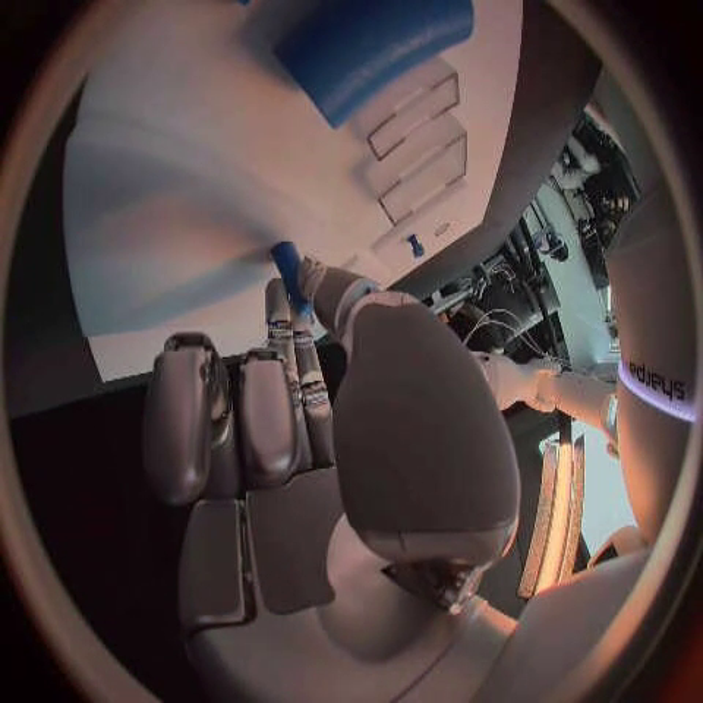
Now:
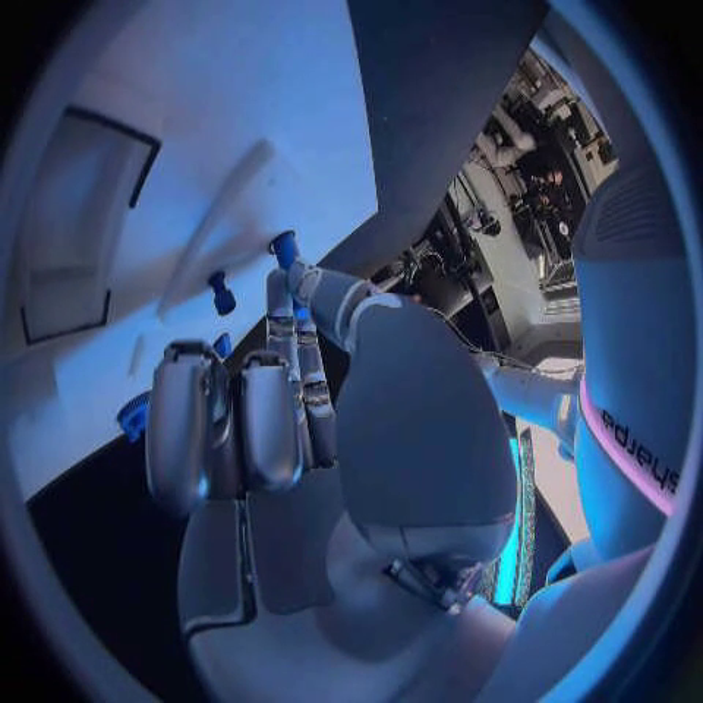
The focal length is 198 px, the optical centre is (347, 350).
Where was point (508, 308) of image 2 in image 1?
[574, 340]
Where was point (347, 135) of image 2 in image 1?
[485, 179]
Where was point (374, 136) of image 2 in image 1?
[494, 180]
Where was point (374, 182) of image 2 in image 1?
[485, 203]
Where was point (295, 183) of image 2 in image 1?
[460, 198]
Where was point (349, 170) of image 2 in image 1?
[479, 196]
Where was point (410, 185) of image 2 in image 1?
[502, 207]
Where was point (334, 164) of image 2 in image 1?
[475, 192]
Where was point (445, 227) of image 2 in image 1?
[518, 244]
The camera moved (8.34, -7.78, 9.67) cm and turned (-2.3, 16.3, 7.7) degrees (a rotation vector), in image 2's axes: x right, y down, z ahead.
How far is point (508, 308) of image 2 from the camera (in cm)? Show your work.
In image 1: (574, 340)
Lens distortion: too large to triangulate
Depth ≈ 239.5 cm
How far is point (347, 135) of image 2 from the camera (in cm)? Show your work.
In image 1: (485, 179)
Lens distortion: too large to triangulate
Depth ≈ 8.8 cm
